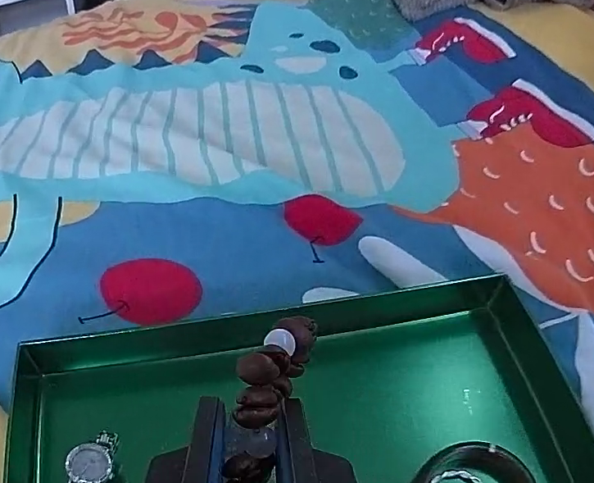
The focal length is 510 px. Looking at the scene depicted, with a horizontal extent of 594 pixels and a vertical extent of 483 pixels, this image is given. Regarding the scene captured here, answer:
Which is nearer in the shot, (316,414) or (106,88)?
(316,414)

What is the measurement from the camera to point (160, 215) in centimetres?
36.9

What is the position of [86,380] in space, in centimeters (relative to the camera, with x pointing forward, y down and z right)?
(26.5, 7.9, -12.1)

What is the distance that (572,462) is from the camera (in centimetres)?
23.6

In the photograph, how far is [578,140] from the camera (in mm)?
406

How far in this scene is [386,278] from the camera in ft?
1.090

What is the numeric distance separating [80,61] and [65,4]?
0.933 meters

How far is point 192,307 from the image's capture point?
30.9 cm

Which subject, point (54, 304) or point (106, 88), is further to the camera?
point (106, 88)

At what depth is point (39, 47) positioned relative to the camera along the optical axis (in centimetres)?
68.0

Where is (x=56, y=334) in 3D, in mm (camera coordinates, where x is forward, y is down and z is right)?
(288, 57, -150)

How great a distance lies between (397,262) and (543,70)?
32.9 centimetres

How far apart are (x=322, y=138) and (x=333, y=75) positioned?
156 mm

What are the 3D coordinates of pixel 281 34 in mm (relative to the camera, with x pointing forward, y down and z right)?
(676, -294, -17)

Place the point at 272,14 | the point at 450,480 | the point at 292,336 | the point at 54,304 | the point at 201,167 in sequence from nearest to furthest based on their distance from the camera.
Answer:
the point at 292,336 < the point at 450,480 < the point at 54,304 < the point at 201,167 < the point at 272,14

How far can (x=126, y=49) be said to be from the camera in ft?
2.138

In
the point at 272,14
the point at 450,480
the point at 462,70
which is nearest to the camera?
the point at 450,480

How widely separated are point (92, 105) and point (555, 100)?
0.488 meters

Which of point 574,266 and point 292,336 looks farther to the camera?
point 574,266

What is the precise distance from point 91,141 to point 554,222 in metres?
0.417

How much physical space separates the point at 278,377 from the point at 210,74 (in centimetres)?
51.5

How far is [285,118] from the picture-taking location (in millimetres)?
484

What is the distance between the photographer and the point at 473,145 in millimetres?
455
